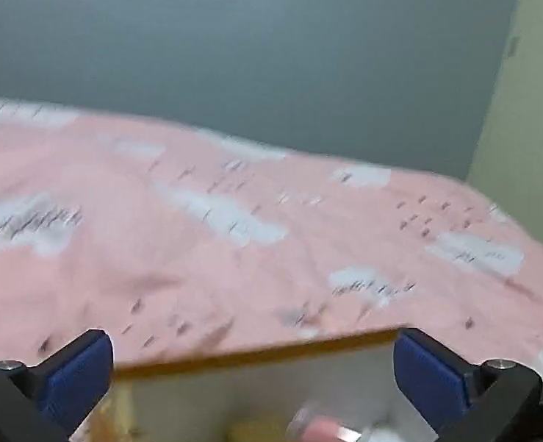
Which of the surface at 84,118 and the surface at 486,26 is at the greater distance from the camera? Reply in plain English.
When the surface at 84,118 and the surface at 486,26 are compared by camera distance, the farther is the surface at 486,26.
Depth to the surface at 264,86, please. Reply in plain English.
From the viewpoint of this photo, the surface at 264,86 is 2.32 metres away.
Q: distance between the surface at 441,79 and the surface at 84,118? Reply in plain English.
The vector from the surface at 441,79 to the surface at 84,118 has a length of 1.88 metres.
Give me the range from the camera to the surface at 375,124. Reply in plain English.
The surface at 375,124 is at a depth of 2.55 metres.
Okay, the surface at 154,188 versus the surface at 441,79: which one's closer to the camera? Reply in plain English.
Measured from the camera, the closer of the surface at 154,188 and the surface at 441,79 is the surface at 154,188.
